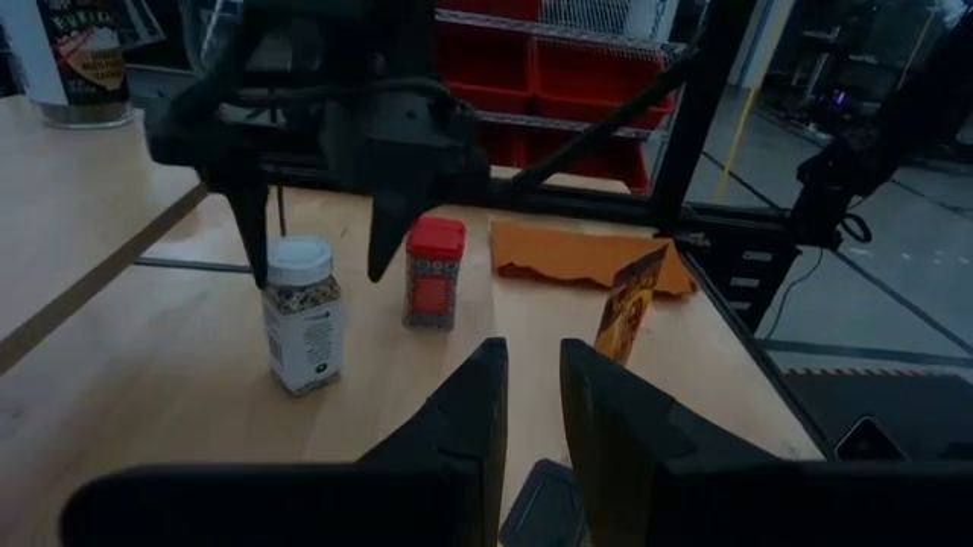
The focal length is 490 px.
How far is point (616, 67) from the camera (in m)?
2.020
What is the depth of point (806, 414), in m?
0.394
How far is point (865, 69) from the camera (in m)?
4.185
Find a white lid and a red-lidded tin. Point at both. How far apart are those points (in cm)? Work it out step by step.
White lid: at (298, 256), depth ≈ 30.6 cm
Red-lidded tin: at (437, 236), depth ≈ 40.7 cm
Gap in the image plane ≈ 7.9 cm
Depth gap = 40.7 - 30.6 = 10.1 cm
Distance = √(gap in the image plane² + depth gap²) = √(7.9² + 10.1²) = 12.8 cm
